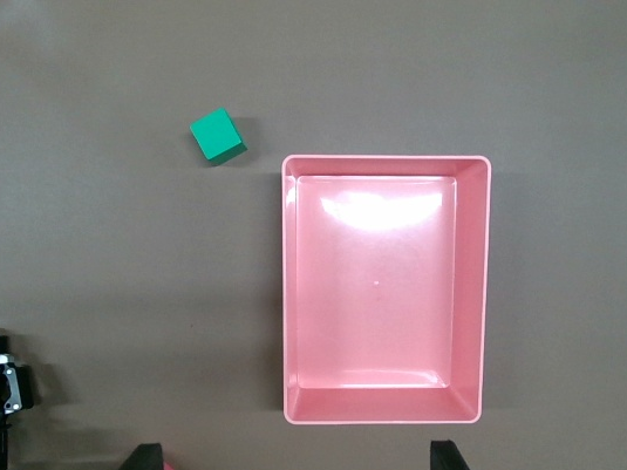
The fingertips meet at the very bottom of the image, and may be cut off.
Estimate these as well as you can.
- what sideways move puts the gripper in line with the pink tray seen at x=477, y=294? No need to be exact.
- 20 cm to the right
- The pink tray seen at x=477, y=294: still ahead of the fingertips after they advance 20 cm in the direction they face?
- yes
